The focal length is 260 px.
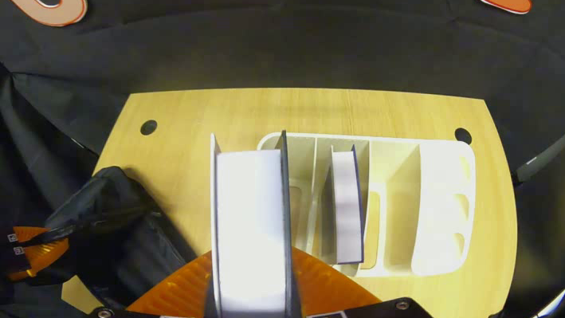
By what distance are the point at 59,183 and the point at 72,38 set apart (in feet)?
2.06

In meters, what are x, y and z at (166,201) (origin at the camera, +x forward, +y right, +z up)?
(0.558, -0.270, -0.118)

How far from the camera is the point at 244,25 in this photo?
0.43m

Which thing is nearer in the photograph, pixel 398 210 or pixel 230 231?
pixel 230 231

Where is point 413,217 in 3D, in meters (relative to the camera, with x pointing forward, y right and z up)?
(0.373, 0.217, -0.110)

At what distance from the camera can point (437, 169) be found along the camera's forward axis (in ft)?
1.20

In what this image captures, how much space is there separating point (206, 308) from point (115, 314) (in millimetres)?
37

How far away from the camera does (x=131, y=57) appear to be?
0.53 m

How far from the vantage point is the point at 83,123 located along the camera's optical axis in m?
0.79

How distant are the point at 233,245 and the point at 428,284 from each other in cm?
50.8

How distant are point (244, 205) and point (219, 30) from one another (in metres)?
0.46

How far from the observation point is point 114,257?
43.3 centimetres

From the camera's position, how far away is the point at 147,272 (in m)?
0.44

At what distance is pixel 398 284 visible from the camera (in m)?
0.42

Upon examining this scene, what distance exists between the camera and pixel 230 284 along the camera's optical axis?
0.11 metres

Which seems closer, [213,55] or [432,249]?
[432,249]

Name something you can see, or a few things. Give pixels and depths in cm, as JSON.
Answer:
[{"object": "bookshelf", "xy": [438, 202], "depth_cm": 35.3}, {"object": "schoolbag", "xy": [106, 202], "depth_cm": 45.3}]

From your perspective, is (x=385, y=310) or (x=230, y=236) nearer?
(x=385, y=310)
